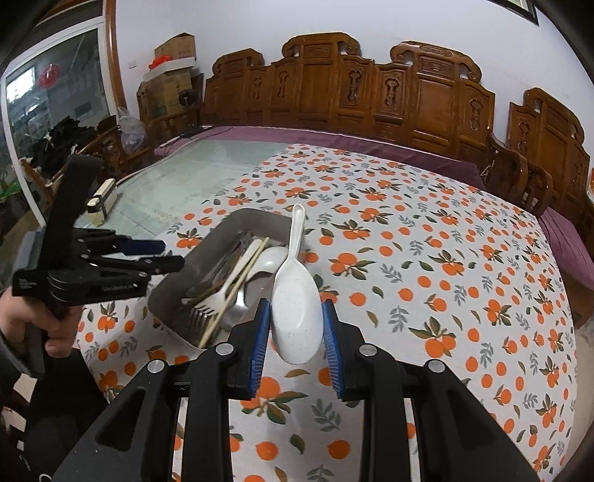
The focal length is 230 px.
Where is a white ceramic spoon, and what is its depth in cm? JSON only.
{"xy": [297, 318], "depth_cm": 11.0}
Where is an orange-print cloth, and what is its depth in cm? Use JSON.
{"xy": [438, 268], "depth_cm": 30.1}
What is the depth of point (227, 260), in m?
0.334
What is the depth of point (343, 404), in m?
0.185
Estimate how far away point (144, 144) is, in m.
1.419
